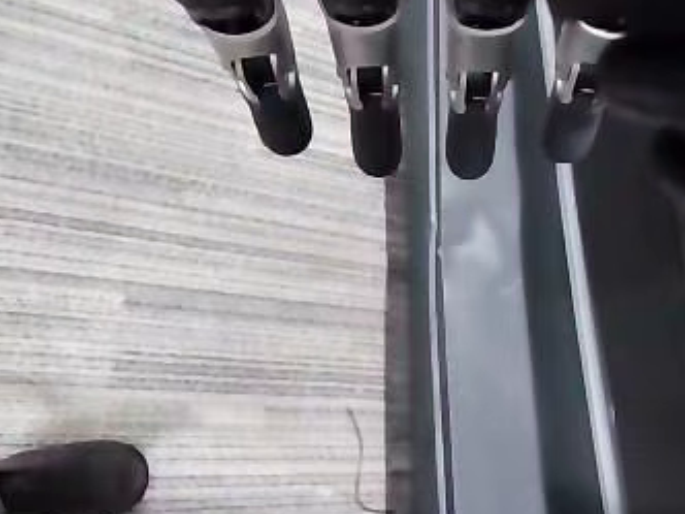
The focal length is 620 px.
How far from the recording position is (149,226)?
62.2cm

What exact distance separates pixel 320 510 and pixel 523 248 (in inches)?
12.50

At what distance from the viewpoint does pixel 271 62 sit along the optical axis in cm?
14.0

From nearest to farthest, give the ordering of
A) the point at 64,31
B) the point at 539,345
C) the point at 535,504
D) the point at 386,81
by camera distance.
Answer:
the point at 386,81, the point at 535,504, the point at 539,345, the point at 64,31

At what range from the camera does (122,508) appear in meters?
0.522

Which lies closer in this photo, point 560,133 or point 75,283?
point 560,133

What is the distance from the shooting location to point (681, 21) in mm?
53

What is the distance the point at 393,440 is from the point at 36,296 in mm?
342

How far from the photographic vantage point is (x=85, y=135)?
0.632 meters

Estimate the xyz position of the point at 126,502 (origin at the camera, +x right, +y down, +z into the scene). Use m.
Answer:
(-0.170, 0.198, 0.524)

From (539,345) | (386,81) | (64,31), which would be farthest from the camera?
(64,31)

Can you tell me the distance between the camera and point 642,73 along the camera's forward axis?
60 mm

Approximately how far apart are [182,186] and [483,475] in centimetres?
39.2

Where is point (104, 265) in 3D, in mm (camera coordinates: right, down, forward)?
(-204, 10, 598)

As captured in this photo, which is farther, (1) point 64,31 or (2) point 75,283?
(1) point 64,31

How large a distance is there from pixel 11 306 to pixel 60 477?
151mm

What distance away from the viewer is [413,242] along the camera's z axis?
63.2cm

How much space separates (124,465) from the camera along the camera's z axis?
52.6cm

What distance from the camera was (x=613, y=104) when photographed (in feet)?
0.227

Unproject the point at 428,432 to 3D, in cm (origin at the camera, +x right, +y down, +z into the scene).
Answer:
(7.7, 15.6, 53.9)

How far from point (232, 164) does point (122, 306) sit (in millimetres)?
178

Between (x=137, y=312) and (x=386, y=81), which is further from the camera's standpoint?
(x=137, y=312)

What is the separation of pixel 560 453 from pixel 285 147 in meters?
0.473
